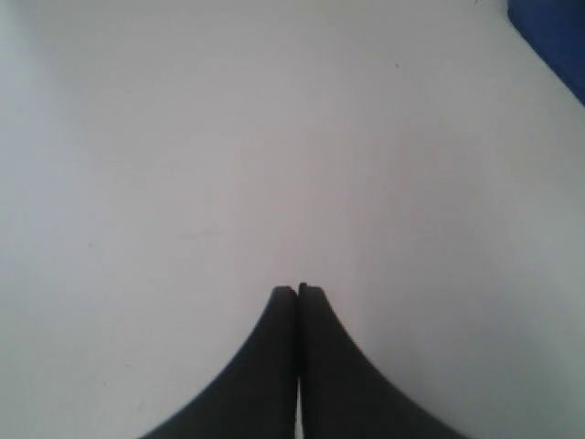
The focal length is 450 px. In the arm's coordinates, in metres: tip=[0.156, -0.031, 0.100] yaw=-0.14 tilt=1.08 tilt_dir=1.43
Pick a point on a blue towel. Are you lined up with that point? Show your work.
Blue towel: pixel (551, 25)
Where the gripper would land if lowered vertically: (294, 432)
Error right in the picture ≈ 0.223 m
Error up in the picture ≈ 0.321 m
Picture right, in the arm's axes = (cos(yaw), sin(yaw)) = (cos(-0.14), sin(-0.14)) = (0.990, -0.140)
Picture up, in the arm's axes = (-sin(yaw), cos(yaw)) = (0.140, 0.990)
Move = error right × picture right + error up × picture up = 0.223 × (0.990, -0.140) + 0.321 × (0.140, 0.990) = (0.266, 0.287) m
Target = tip + move = (0.156, -0.031) + (0.266, 0.287) = (0.422, 0.256) m
Length of the move = √(0.266² + 0.287²) = 0.391 m
Lined up (within 0.02 m)? 0.391 ≥ 0.02, so no
